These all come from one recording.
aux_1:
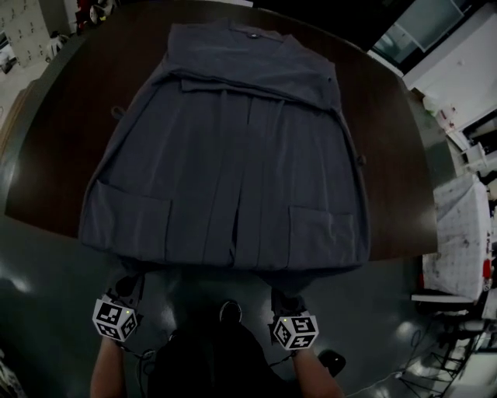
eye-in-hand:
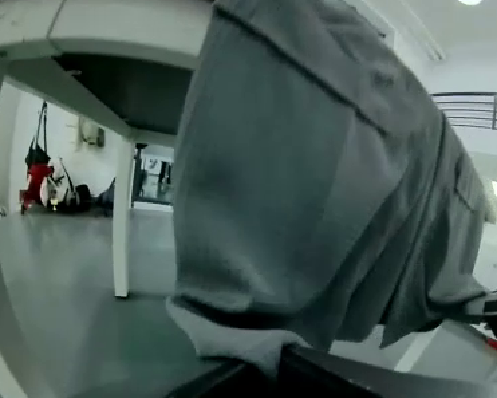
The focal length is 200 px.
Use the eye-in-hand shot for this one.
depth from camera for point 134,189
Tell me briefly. Looks like 248 centimeters.
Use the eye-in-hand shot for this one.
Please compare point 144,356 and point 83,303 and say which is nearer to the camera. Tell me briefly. Going with point 144,356.
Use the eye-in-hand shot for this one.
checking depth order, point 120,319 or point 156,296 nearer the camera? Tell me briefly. It's point 120,319.
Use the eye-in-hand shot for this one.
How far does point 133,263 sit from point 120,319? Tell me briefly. Somewhere around 53 centimeters.
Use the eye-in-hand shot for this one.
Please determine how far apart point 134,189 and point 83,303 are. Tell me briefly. I get 200 centimeters.
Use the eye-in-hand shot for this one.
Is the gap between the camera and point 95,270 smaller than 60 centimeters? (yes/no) no
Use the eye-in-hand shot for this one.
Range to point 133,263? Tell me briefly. Roughly 116 centimeters.
